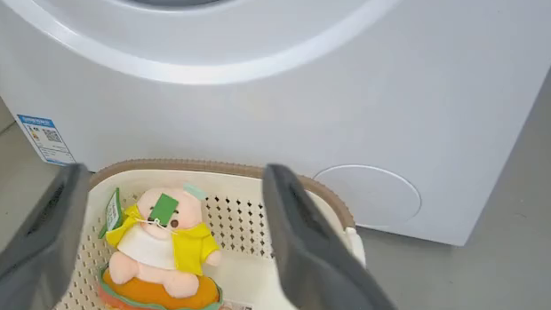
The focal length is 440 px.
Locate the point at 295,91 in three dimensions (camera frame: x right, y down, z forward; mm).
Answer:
(17, -61, 429)

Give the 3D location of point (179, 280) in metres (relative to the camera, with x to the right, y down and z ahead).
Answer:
(-0.099, 0.131, 0.444)

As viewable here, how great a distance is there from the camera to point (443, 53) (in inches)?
14.60

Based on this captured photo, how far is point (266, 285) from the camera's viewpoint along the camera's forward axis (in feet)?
1.760

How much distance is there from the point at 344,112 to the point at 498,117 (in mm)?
120

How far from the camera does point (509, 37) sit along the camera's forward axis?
1.151 feet

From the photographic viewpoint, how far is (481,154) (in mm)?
437

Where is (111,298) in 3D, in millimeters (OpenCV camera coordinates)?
(-179, 160, 455)

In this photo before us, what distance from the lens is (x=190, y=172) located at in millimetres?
480

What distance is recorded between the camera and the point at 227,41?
0.422 metres

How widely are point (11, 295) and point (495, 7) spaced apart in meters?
0.355

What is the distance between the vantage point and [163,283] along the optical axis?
446mm

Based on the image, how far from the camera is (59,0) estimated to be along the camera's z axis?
424 mm

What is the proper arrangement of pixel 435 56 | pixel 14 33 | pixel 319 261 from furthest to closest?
pixel 14 33 → pixel 435 56 → pixel 319 261

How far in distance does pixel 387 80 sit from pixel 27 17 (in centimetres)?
37.4

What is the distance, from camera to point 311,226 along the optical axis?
3.84 inches

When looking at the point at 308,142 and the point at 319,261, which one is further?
the point at 308,142

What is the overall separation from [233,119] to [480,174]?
238 millimetres

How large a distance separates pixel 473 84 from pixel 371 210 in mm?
193

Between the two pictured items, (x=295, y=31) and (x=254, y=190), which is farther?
(x=254, y=190)

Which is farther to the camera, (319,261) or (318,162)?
(318,162)

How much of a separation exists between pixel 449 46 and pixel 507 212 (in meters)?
0.328

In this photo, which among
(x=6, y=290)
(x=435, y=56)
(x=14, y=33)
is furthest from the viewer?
(x=14, y=33)
